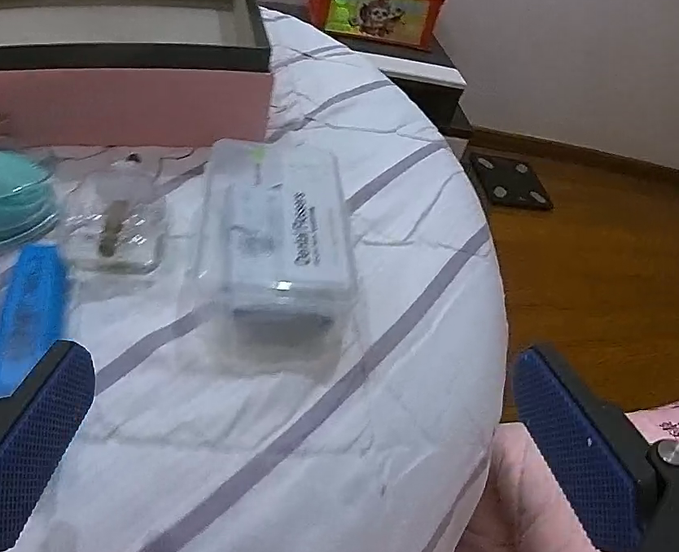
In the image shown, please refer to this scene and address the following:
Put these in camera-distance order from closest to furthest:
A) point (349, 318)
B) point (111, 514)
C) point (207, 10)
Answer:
1. point (111, 514)
2. point (349, 318)
3. point (207, 10)

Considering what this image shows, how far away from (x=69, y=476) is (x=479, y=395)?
15.1 centimetres

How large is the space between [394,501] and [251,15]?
0.872 feet

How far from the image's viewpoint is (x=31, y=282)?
0.540ft

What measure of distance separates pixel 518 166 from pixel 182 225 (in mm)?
1640

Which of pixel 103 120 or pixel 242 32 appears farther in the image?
pixel 242 32

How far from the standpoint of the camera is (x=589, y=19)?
1.369m

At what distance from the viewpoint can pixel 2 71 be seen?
19.0cm

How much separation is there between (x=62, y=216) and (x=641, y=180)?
2.298m

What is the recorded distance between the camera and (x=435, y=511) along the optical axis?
0.522ft

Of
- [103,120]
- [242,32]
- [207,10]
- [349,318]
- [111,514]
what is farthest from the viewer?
[207,10]

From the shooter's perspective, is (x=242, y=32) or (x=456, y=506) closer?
(x=456, y=506)

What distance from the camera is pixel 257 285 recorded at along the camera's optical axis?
16.8cm

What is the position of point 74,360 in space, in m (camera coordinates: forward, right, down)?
(0.096, -0.056, 0.020)

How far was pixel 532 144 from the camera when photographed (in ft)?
5.680

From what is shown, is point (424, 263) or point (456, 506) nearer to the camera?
point (456, 506)

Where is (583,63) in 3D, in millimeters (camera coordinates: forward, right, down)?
(1501, 875, -707)

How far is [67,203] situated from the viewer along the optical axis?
0.671 feet

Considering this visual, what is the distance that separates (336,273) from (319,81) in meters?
0.201

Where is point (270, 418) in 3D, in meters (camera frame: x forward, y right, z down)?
(0.163, -0.022, 0.048)

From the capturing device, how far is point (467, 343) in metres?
0.205

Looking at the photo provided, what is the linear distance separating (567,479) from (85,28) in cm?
40.5

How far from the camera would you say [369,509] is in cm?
15.0
